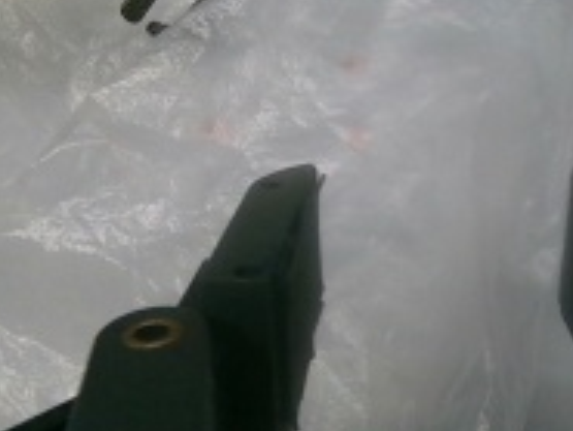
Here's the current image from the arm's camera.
**Not the pixel distance, the real one: how far is the point at [463, 75] from the point at [274, 72]? A rough figure will do. Spell it out.**
five centimetres

**Not the pixel distance, the real one: how far is the point at [38, 1] from the point at [388, 196]? A rough figure will do. Spell it out.**
twelve centimetres

**Not the pixel distance, the real one: how far is the point at [44, 29] from the point at [314, 44]? A rough figure will do. Spell it out.**
eight centimetres

**From where this photo was taken, how far away is the point at [314, 44]? A rough figure will do. Spell it out.**
seventeen centimetres

**Tell me the distance between the camera and the point at [44, 29]. A rough figure will do. Spell it out.**
twenty centimetres

**Out of the point at [463, 75] and the point at [388, 196], which one is the farther away?**
the point at [463, 75]

